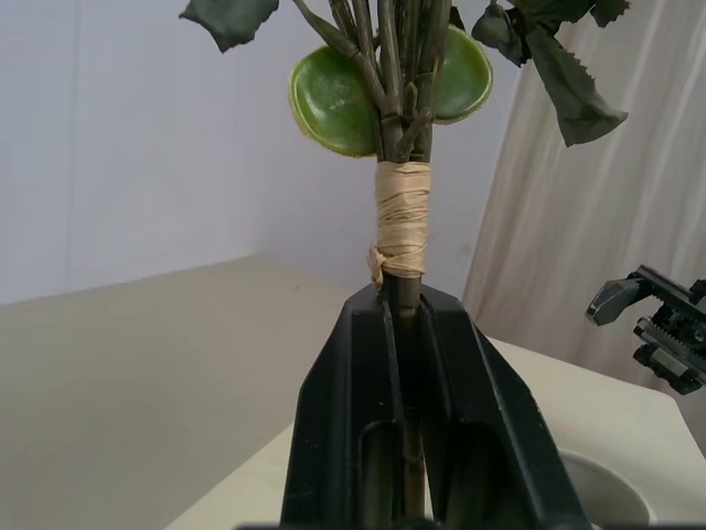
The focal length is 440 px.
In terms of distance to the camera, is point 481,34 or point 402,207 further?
point 481,34

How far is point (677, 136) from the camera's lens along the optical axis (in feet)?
4.09

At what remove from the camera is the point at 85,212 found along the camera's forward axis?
55.3cm

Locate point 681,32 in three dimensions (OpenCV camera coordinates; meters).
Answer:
(0.900, -0.657, 1.182)

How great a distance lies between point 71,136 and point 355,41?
0.55 m

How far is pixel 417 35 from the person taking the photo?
88 millimetres

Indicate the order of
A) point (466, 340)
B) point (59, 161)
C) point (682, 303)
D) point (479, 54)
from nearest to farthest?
point (466, 340) → point (479, 54) → point (682, 303) → point (59, 161)

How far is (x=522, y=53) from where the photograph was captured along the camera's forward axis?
4.15 inches

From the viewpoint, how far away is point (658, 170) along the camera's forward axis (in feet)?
4.26

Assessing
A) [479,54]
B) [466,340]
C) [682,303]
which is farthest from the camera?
[682,303]

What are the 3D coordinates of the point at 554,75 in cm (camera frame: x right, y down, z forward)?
(4.8, -4.7, 10.3)

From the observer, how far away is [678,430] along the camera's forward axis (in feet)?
1.80

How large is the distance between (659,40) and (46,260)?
154.6cm

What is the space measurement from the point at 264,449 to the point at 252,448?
10 mm

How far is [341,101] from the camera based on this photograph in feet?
0.30

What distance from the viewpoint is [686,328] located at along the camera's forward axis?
26.4cm

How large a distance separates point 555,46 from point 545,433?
0.09m

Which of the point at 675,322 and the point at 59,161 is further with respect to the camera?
the point at 59,161

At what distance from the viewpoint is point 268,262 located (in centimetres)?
91.1

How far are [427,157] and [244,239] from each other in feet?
2.65

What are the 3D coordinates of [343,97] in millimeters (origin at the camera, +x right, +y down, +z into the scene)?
(-2, -36, 92)

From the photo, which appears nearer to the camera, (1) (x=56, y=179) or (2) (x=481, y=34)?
(2) (x=481, y=34)
